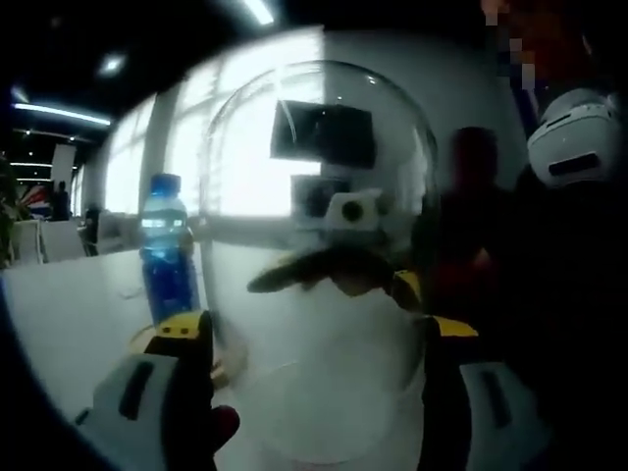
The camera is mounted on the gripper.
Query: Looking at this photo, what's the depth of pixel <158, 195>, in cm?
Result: 16.5
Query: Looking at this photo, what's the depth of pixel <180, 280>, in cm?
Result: 18.2
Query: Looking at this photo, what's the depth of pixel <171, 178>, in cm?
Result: 17.7
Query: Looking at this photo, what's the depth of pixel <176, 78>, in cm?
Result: 174.1
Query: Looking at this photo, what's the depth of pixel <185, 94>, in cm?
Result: 170.6
